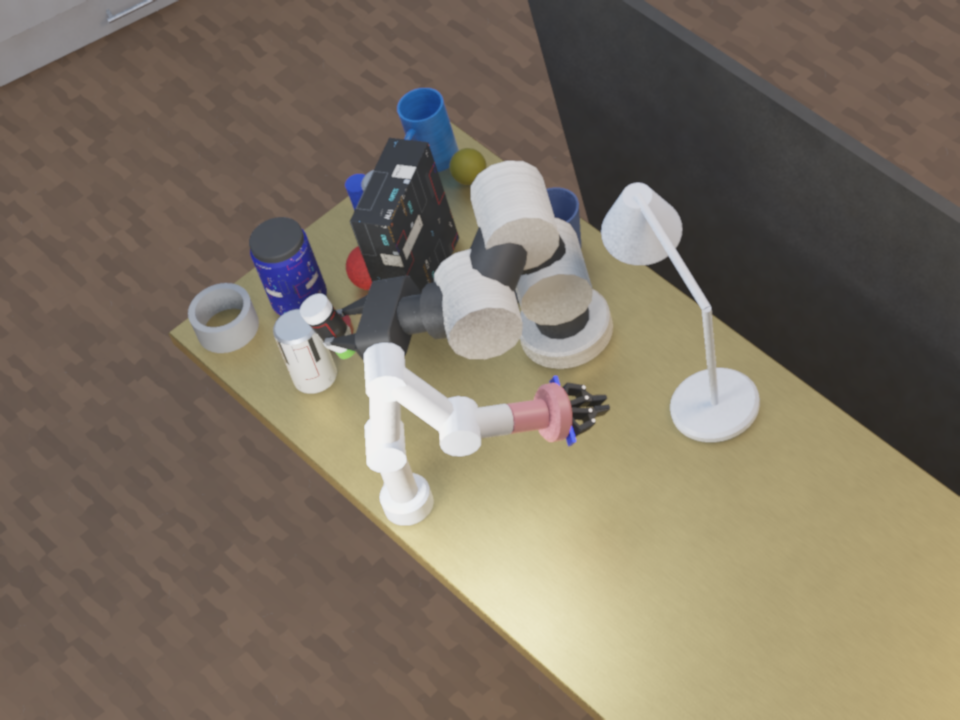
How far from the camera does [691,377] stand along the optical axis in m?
4.119

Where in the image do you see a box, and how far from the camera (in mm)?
(404, 215), 4201 mm

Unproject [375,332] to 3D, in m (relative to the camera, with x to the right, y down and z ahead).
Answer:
(-0.145, -0.038, 4.043)

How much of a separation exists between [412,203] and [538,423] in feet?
1.575

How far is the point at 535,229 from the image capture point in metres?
3.987

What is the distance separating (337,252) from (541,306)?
463 millimetres

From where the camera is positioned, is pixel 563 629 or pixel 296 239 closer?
pixel 563 629

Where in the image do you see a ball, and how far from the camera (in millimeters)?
(467, 165), 4430 millimeters

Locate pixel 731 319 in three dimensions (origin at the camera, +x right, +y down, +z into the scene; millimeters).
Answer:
(408, -66, 4725)

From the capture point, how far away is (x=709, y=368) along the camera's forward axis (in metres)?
3.984

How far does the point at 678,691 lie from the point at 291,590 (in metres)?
1.265

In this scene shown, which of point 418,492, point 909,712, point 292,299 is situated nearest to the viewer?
point 909,712

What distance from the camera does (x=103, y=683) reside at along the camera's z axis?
4900mm

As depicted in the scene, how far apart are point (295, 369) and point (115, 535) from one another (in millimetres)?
987

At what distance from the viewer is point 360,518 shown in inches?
197.08

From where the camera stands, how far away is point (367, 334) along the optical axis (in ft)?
13.282

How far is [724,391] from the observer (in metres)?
4.091

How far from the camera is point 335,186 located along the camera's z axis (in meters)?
5.521

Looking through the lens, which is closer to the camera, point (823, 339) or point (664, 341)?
point (664, 341)
